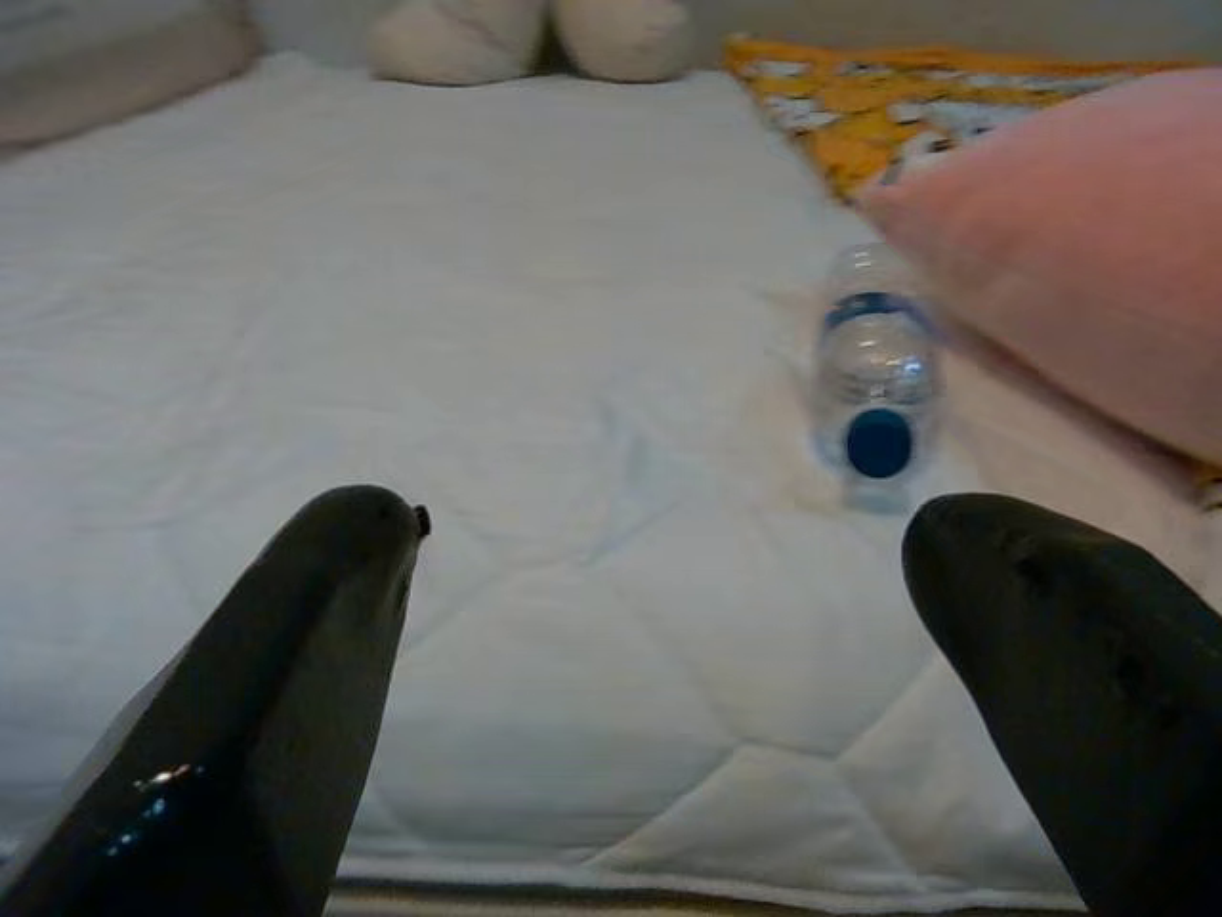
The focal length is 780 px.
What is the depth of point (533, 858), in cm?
28.2
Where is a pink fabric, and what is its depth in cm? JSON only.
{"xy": [1066, 234], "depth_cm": 38.1}
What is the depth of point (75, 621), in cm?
30.9
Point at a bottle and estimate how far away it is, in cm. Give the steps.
Pixel: (875, 392)
Edge pixels: (814, 372), (939, 383)
Size in pixels = √((939 − 814)² + (383 − 372)²) = 125 px
Actual size ≈ 5.9 cm
Depth = focal length × actual size ÷ size in pixels = 780 × 5.9 ÷ 125 = 36.8 cm
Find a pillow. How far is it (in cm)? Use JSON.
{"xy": [83, 65], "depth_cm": 89.3}
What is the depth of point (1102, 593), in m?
0.070
